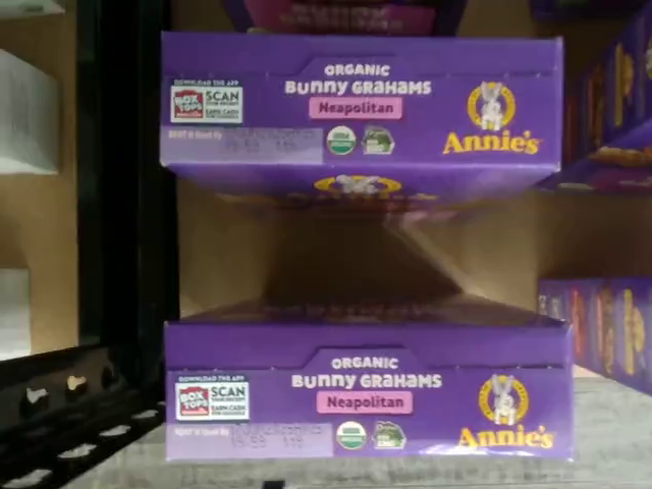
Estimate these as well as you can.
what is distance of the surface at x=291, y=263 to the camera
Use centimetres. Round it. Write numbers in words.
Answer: Forty-one centimetres.
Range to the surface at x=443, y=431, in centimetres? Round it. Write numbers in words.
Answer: Twenty centimetres.
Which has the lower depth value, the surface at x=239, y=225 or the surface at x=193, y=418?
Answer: The surface at x=193, y=418.
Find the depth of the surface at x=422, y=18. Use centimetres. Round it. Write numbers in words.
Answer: Thirty-six centimetres.
